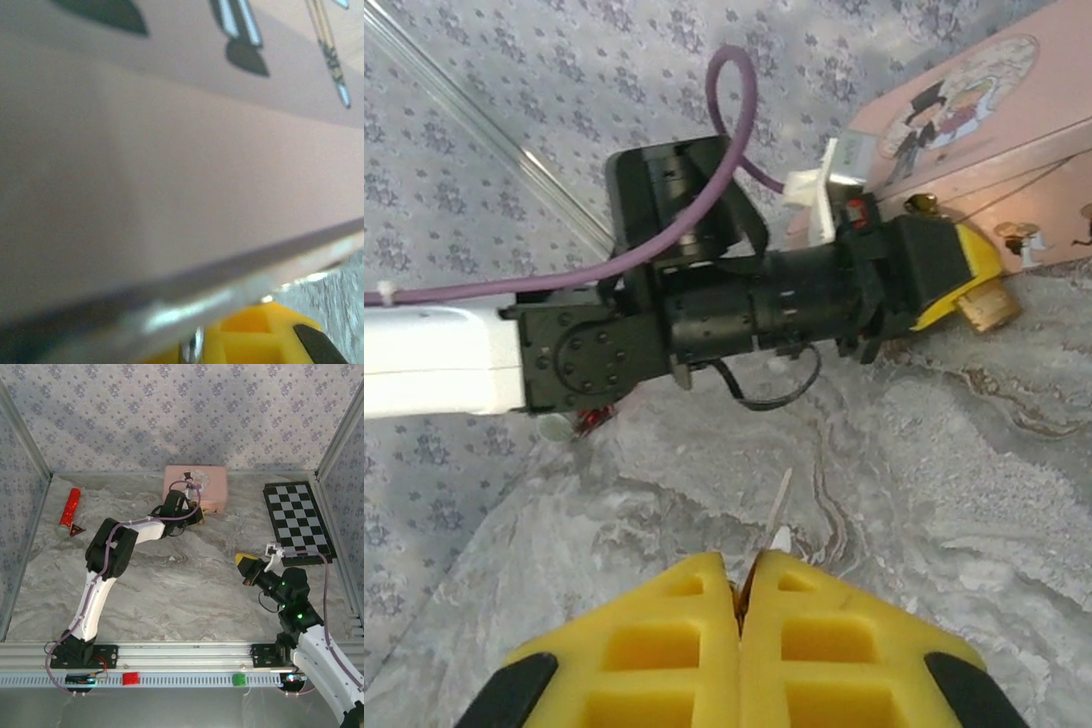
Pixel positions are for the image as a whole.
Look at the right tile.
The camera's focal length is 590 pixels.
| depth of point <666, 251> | 0.309 m. |
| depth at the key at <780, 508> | 0.388 m. |
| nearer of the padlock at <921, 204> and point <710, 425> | The padlock at <921, 204>. |
